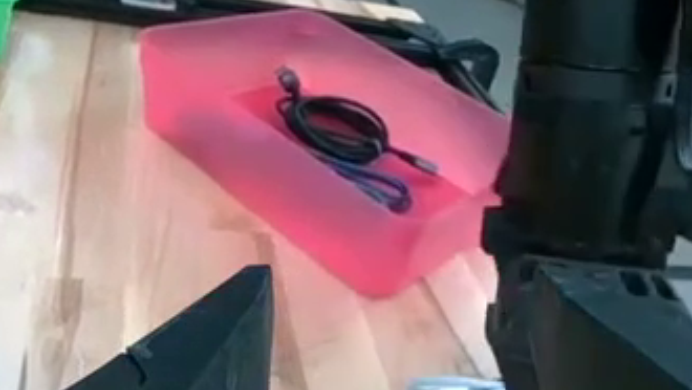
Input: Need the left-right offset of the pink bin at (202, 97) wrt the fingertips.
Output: 10.6 centimetres to the left.
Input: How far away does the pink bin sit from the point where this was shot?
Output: 43.4 centimetres.
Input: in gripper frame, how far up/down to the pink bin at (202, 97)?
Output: 4.7 centimetres down.
